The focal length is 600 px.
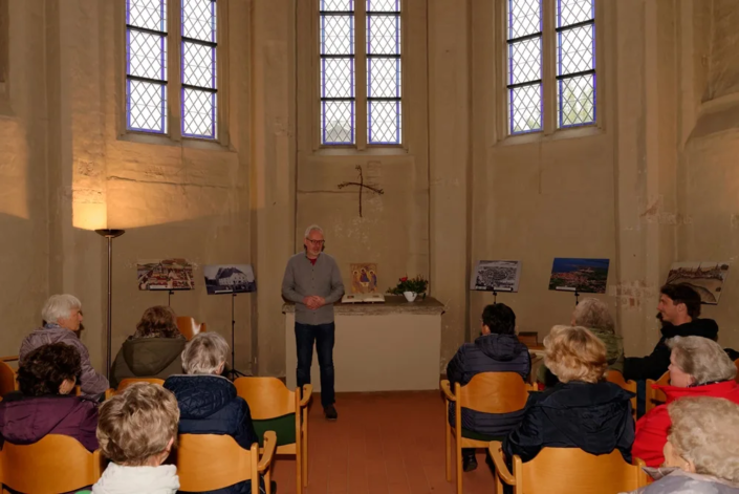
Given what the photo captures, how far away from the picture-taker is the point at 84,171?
7.55m

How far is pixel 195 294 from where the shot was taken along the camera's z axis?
8828 millimetres

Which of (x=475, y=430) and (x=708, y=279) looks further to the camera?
(x=708, y=279)

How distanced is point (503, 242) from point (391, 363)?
3139 millimetres

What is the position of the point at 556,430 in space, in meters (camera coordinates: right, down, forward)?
(0.82, 0.81, 2.65)

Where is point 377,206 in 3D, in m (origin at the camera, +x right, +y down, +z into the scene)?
(0.14, -0.66, 9.69)

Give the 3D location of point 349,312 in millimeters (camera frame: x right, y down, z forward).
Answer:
(-239, 780, 7215)

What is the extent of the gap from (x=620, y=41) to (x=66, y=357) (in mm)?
7636

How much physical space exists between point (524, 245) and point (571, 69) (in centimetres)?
269

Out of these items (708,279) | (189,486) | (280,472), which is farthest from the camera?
(708,279)

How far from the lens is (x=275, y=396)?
369cm

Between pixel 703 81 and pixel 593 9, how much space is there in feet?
6.15

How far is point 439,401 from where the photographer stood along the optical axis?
22.6 feet

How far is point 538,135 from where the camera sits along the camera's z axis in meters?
9.12

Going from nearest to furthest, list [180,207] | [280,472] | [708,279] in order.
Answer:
[280,472]
[708,279]
[180,207]

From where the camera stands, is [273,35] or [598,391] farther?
[273,35]

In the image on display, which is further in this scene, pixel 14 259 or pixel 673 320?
pixel 14 259

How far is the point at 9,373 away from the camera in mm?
4207

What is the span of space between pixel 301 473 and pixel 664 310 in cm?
295

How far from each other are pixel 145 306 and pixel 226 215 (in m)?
1.78

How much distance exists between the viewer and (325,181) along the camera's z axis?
965cm

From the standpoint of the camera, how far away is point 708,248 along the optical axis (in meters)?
7.39

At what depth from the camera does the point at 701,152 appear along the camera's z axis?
7.50 m
